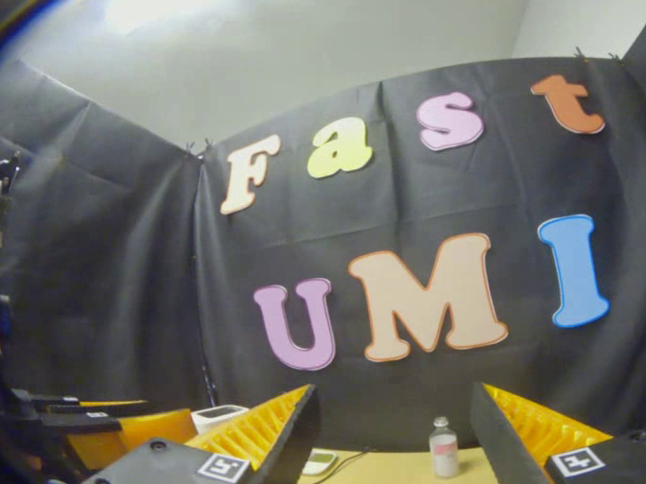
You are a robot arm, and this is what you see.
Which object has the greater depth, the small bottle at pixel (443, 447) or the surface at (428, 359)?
I'd go with the surface at (428, 359).

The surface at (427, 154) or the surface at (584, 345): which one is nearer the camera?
Looks like the surface at (584, 345).

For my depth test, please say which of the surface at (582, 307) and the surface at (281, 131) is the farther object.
The surface at (281, 131) is the more distant one.

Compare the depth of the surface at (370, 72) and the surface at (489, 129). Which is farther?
That's the surface at (370, 72).

